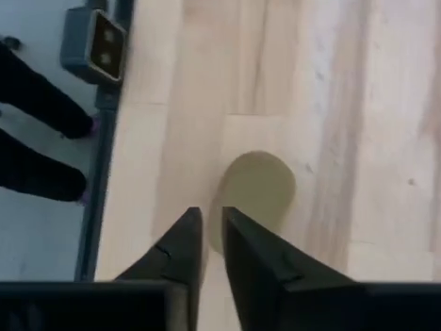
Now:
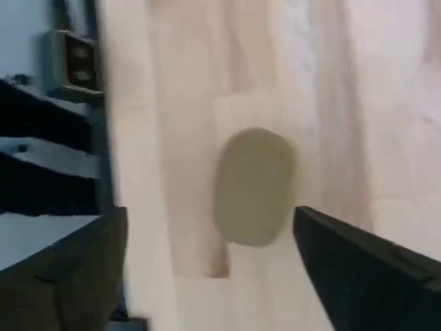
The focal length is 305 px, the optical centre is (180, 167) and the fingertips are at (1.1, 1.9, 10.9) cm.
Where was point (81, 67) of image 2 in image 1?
[107, 51]
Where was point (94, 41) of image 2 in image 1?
[125, 31]
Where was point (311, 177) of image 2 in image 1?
[301, 210]
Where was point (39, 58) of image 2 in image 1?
[65, 31]
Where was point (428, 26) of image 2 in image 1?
[429, 103]
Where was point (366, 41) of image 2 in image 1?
[375, 100]
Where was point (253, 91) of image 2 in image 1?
[265, 117]
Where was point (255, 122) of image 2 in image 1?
[263, 146]
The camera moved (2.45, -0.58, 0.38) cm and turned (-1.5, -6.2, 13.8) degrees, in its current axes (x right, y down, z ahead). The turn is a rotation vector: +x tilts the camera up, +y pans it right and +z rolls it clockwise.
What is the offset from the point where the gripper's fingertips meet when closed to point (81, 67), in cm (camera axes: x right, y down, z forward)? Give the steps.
In image 1: (107, 51)
Lens distortion: small
Corrected for the turn = (107, 51) rotated by (1.5, 6.2, -13.8) degrees = (114, 61)
Disparity in x = 114 − 81 = 33 px
Pixels from centre = 114 − 180 = -66 px
Depth = (focal length × move right − pixels from centre × move ahead) ÷ disparity = (305 × 2.45 − (-66) × 0.38) ÷ 33 = (747.25 − (-25.08)) ÷ 33 = 772.33 ÷ 33 = 23.4 cm
Right of the camera = (x − centre x) × depth ÷ focal length = (81 − 180) × 23.4 ÷ 305 = -7.6 cm
Down from the camera = (y − centre y) × depth ÷ focal length = (67 − 167) × 23.4 ÷ 305 = -7.7 cm
From the fingertips = (right, down, depth) − fingertips = (-7.6, -7.7, 23.4) − (1.1, 1.9, 10.9) = (-8.7, -9.6, 12.5) cm
Between the fingers? no
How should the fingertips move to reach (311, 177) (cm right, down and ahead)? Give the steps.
In image 1: (301, 210)
Lens distortion: small
Corrected for the turn = (301, 210) rotated by (1.5, 6.2, -13.8) degrees = (347, 168)
Disparity in x = 347 − 311 = 36 px
Pixels from centre = 347 − 180 = 167 px
Depth = (focal length × move right − pixels from centre × move ahead) ÷ disparity = (305 × 2.45 − 167 × 0.38) ÷ 36 = (747.25 − 63.46) ÷ 36 = 683.79 ÷ 36 = 19.0 cm
Right of the camera = (x − centre x) × depth ÷ focal length = (311 − 180) × 19.0 ÷ 305 = 8.2 cm
Down from the camera = (y − centre y) × depth ÷ focal length = (177 − 167) × 19.0 ÷ 305 = 0.6 cm
From the fingertips = (right, down, depth) − fingertips = (8.2, 0.6, 19.0) − (1.1, 1.9, 10.9) = (7.1, -1.3, 8.1) cm
Between the fingers? no
